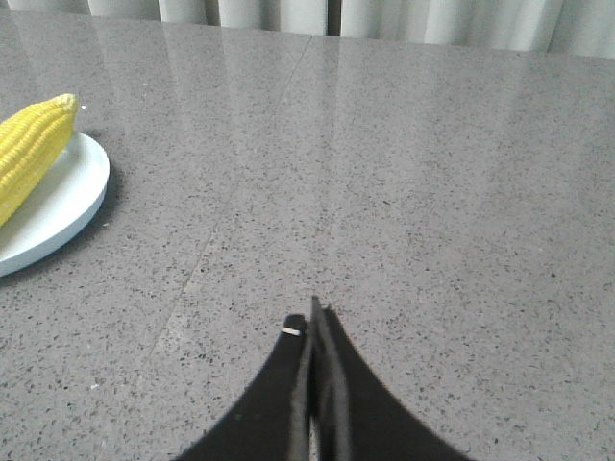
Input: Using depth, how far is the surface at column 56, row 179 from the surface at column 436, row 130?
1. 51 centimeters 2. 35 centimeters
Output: 2. 35 centimeters
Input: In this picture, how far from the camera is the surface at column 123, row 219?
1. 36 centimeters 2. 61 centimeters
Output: 1. 36 centimeters
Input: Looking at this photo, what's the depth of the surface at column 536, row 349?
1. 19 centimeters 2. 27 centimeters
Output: 2. 27 centimeters
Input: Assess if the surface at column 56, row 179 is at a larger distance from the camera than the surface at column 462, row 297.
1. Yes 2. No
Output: 1. Yes
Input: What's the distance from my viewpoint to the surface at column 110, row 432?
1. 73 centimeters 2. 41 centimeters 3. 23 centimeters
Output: 3. 23 centimeters
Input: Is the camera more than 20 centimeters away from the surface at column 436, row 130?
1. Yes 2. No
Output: 1. Yes
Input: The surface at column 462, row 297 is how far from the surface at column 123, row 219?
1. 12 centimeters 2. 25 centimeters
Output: 2. 25 centimeters
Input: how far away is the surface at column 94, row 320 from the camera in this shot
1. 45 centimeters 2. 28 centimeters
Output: 2. 28 centimeters
